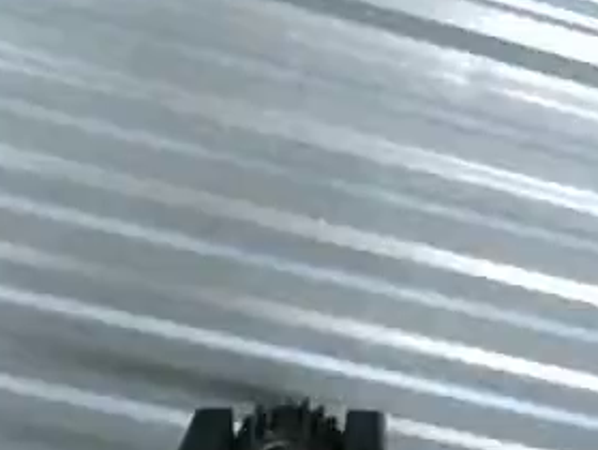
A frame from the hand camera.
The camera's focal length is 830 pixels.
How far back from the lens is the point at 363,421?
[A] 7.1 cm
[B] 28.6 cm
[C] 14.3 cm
C
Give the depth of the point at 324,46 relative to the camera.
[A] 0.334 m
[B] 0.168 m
B
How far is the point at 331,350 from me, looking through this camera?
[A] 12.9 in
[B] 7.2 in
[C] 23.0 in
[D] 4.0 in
B
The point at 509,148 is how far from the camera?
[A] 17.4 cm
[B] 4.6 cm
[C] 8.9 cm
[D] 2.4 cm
A
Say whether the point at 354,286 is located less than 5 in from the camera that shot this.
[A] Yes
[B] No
B
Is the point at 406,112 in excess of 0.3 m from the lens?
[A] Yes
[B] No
B
